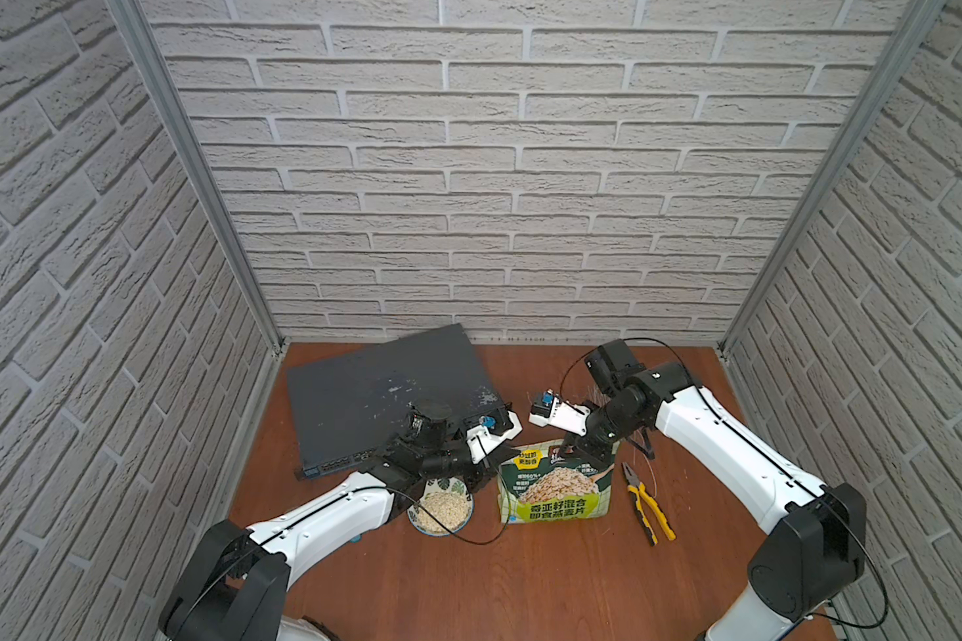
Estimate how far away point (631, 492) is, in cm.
95.6
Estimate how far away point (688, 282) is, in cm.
112.6
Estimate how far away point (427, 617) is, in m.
0.821
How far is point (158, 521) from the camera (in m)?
0.821
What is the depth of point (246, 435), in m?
1.105
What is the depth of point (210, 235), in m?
0.984
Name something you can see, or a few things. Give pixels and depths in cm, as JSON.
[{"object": "yellow black pliers", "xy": [638, 491], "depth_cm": 95.4}]
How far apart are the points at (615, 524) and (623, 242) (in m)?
0.601
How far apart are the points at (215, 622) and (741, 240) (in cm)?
115.1
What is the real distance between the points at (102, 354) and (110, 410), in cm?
8.3
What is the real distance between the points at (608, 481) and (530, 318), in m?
0.513
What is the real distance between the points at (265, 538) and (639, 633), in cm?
64.9
